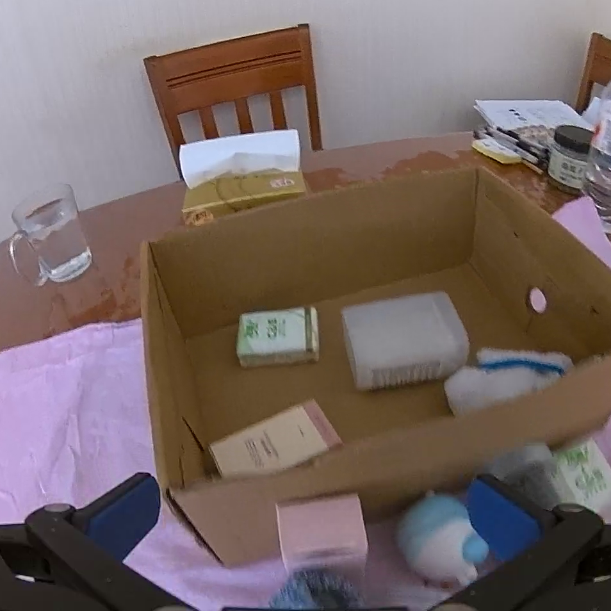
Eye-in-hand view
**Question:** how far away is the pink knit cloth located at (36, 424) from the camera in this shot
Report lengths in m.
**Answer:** Approximately 0.353 meters.

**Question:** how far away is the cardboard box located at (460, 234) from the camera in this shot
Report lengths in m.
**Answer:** Approximately 0.410 meters.

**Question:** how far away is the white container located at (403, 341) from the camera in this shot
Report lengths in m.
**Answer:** Approximately 0.331 meters.

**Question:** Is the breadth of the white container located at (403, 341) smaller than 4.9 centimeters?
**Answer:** no

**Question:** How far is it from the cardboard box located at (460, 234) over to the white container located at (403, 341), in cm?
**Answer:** Close to 14.8 centimeters.

